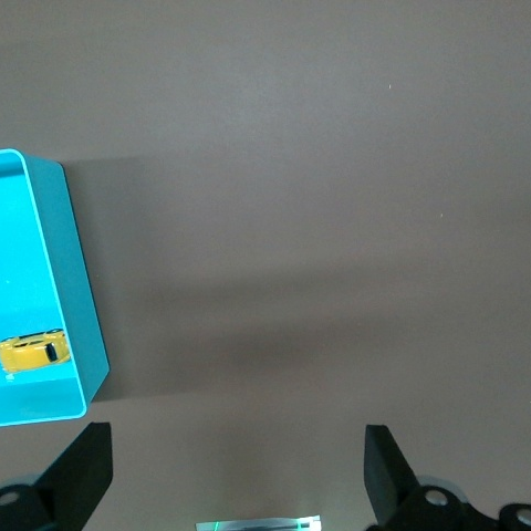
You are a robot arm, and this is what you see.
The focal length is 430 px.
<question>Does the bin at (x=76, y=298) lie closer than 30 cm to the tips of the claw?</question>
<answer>No</answer>
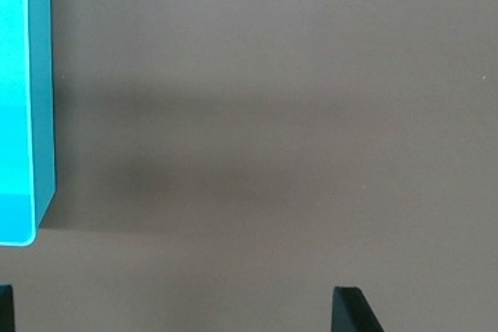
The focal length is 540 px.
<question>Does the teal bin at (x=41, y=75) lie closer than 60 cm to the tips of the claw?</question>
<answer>Yes</answer>
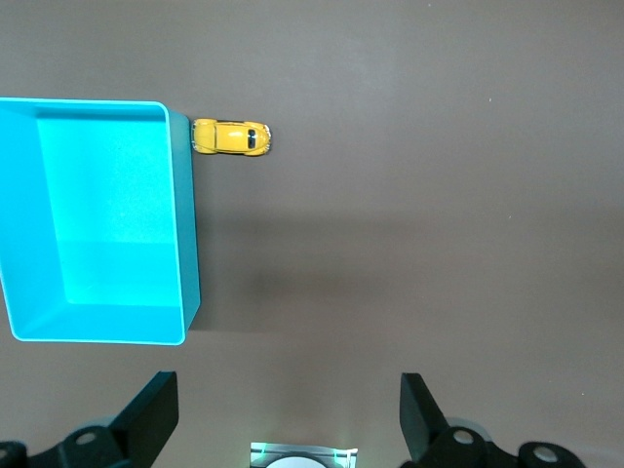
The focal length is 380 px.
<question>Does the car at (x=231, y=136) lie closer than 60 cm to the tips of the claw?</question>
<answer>Yes</answer>
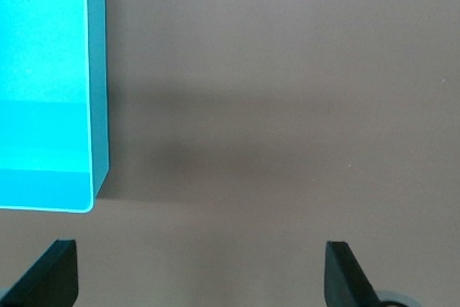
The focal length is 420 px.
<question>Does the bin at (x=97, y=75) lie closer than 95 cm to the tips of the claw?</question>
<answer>Yes</answer>
